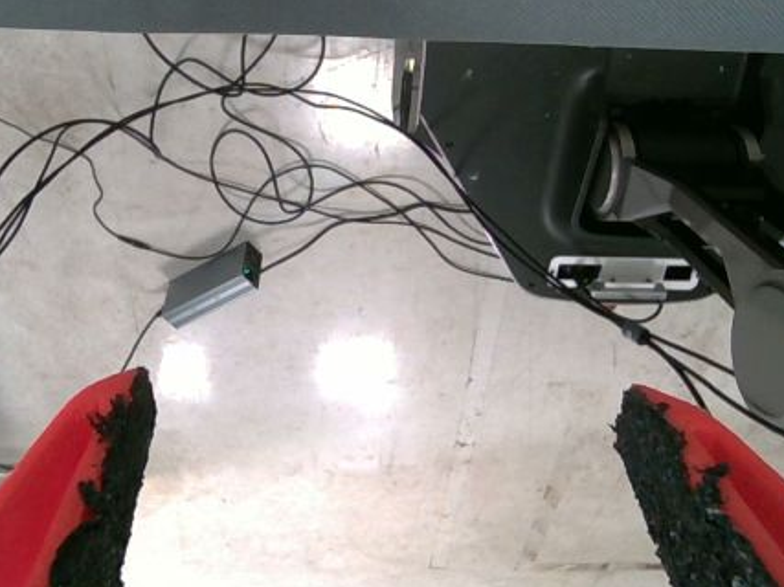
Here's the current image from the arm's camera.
**Longest side of the small grey box — how long?**
0.7 feet

**Estimate the camera's range to the small grey box.**
4.4 feet

